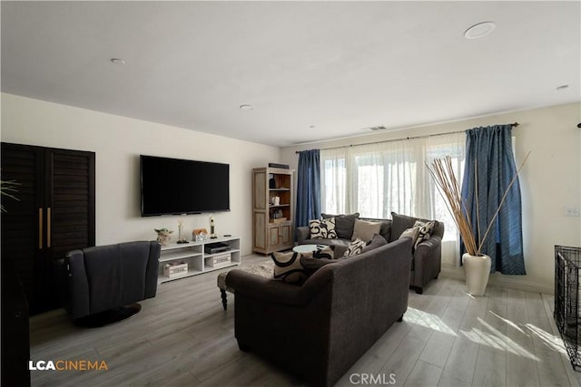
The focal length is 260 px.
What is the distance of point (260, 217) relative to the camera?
5.31m

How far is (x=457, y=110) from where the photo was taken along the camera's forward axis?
3459mm

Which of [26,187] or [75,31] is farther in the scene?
[26,187]

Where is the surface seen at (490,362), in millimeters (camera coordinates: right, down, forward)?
(1537, 1297, 1970)

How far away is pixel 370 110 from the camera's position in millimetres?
3420

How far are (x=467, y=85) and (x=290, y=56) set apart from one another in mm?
1908

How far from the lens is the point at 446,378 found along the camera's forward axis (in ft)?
5.88

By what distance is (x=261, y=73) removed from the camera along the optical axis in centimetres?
236

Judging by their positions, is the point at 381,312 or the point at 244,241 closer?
the point at 381,312

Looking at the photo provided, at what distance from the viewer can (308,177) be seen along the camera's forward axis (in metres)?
5.57

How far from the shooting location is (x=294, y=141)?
5.62m

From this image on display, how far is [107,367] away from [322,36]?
2886 millimetres

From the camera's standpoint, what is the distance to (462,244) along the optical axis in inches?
151

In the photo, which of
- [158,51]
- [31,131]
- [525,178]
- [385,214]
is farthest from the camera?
[385,214]

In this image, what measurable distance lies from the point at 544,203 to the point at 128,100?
5342mm

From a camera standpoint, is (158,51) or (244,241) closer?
(158,51)

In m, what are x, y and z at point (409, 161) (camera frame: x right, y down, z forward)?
(2.02, -0.54, 4.34)

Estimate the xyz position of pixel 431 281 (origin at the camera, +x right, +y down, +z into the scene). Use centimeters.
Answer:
(206, 128, 374)

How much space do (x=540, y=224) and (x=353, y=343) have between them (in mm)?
3308

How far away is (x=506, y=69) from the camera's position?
7.50ft

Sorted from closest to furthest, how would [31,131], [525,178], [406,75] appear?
[406,75]
[31,131]
[525,178]

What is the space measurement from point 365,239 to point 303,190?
75.3 inches

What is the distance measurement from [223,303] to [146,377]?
1083 mm
